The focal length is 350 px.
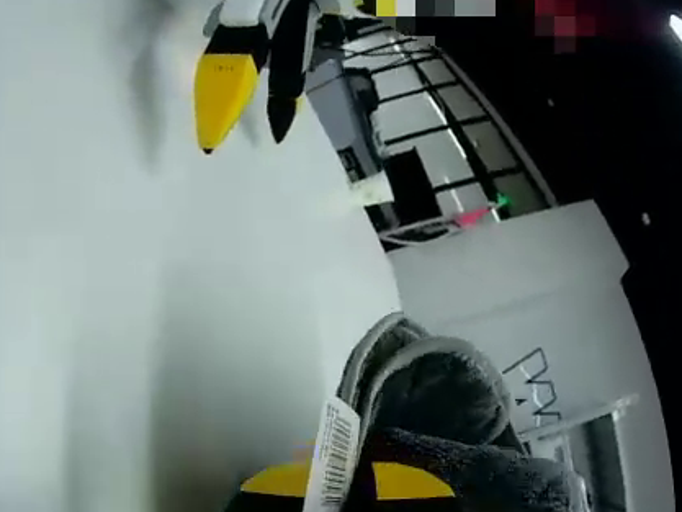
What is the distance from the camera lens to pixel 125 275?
0.119m

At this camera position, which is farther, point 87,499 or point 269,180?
point 269,180

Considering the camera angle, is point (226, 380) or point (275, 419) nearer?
point (226, 380)

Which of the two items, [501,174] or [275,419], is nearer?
[275,419]

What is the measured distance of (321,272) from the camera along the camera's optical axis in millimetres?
387

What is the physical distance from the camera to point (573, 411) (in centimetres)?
198.6

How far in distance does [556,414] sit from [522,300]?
943 millimetres

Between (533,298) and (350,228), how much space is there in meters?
2.344

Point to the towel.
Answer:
[448,417]

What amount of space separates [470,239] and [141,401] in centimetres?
284.8

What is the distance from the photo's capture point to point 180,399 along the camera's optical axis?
0.125 metres

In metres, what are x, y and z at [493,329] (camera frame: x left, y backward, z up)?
(-1.187, -2.463, -0.546)

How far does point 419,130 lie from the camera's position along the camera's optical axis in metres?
4.295

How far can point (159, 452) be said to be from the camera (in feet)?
0.334

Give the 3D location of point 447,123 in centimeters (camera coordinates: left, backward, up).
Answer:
(-138.8, -420.6, 178.8)

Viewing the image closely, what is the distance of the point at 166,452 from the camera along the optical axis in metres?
0.105

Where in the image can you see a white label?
(334,457)

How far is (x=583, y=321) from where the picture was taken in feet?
7.317

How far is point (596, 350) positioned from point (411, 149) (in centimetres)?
290.7
